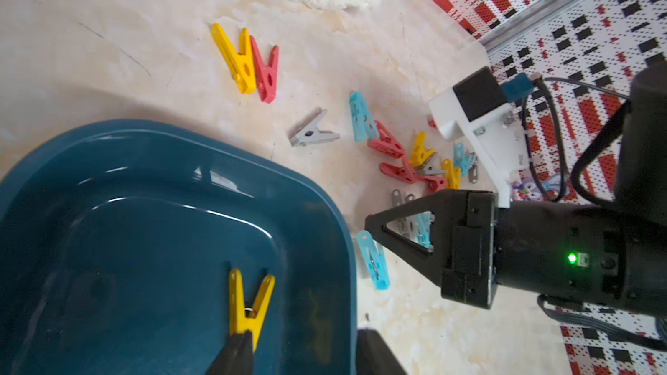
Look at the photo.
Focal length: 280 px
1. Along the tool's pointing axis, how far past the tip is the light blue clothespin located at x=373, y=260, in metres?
Around 0.144 metres forward.
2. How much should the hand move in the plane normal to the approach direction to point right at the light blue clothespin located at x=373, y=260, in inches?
Move the gripper 2.6 inches to the right and 3.5 inches down.
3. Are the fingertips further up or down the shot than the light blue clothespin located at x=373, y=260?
The fingertips are further down in the shot.
